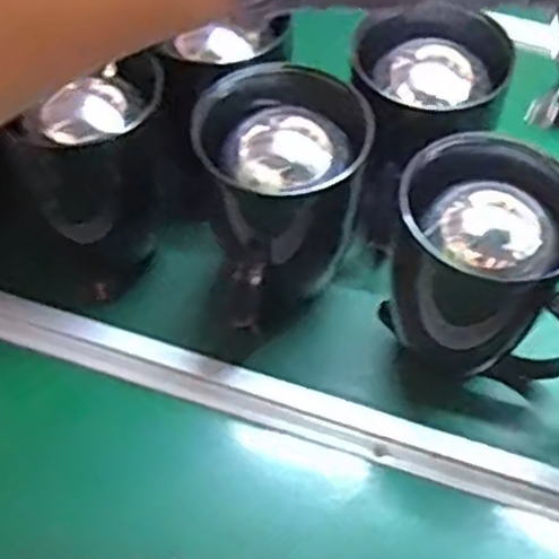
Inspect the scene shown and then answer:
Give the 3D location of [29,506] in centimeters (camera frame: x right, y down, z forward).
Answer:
(-18.7, 17.0, 63.1)

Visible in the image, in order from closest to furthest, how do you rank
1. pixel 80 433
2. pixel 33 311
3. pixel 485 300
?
pixel 485 300
pixel 80 433
pixel 33 311

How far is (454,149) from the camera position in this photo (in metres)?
0.585

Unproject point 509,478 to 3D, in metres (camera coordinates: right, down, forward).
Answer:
(0.179, 0.155, 0.641)

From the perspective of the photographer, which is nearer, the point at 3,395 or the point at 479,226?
the point at 479,226

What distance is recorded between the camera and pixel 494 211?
591mm

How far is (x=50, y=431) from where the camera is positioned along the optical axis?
0.664m

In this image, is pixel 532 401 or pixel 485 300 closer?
pixel 485 300

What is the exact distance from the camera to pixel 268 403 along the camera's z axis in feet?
2.209

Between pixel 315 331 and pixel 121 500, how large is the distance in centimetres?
21.3

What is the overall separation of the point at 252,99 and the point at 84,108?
135mm

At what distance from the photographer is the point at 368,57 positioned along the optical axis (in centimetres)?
68.3

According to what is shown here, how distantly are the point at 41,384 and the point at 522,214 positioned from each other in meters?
0.401

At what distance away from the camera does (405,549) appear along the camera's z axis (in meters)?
0.613

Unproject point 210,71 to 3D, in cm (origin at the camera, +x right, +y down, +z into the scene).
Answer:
(-5.2, -15.9, 64.5)

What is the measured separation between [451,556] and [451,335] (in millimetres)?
164

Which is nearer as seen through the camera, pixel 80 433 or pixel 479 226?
pixel 479 226

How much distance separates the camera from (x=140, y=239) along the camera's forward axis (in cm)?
72.8

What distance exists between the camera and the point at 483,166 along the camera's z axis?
0.591 metres

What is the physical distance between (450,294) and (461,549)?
19.2 cm

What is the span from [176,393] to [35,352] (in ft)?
0.413

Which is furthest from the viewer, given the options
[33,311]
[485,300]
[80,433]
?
[33,311]

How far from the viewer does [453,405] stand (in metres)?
0.702
